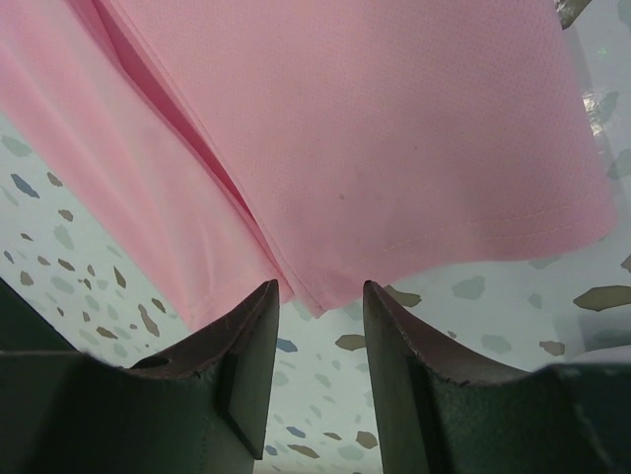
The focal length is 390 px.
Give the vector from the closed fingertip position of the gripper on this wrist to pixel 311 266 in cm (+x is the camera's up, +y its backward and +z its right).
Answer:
(0.7, -3.2, -0.4)

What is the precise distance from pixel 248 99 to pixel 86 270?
192 mm

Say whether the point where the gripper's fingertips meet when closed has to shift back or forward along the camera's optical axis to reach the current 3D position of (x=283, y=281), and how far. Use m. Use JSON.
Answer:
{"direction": "forward", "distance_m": 0.040}

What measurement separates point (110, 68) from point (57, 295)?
214 millimetres

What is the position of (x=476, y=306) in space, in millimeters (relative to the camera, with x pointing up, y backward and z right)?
(-29, -174, 69)

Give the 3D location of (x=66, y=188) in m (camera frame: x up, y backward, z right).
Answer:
(0.032, -0.223, -0.149)

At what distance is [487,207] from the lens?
14.1 centimetres

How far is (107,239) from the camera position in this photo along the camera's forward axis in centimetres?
23.7

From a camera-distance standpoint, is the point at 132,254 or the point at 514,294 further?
the point at 132,254

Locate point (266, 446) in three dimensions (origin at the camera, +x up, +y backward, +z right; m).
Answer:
(-0.173, -0.328, -0.048)

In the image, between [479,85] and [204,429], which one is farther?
[479,85]

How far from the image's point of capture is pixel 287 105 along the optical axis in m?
0.146

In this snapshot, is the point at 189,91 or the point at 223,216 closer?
the point at 189,91

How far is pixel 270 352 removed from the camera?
0.405 ft

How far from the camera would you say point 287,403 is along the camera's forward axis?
0.906 ft

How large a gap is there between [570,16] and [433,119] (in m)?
0.045

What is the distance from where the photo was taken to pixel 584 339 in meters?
0.165

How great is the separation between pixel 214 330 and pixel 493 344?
142 millimetres

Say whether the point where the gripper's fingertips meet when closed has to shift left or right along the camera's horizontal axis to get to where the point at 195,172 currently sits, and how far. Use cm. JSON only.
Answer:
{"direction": "left", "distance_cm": 5.5}

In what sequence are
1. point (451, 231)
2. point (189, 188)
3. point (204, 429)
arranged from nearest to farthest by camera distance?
point (204, 429) → point (451, 231) → point (189, 188)

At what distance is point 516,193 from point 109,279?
0.826 ft

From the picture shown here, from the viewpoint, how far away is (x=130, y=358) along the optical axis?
0.319 meters

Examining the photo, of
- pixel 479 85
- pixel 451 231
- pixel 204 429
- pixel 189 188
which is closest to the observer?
pixel 204 429

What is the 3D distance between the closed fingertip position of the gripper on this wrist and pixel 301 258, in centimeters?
3.3

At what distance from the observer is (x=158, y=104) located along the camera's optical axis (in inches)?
6.44

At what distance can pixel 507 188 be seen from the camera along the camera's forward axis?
13.4cm

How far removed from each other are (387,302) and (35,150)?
0.699 feet
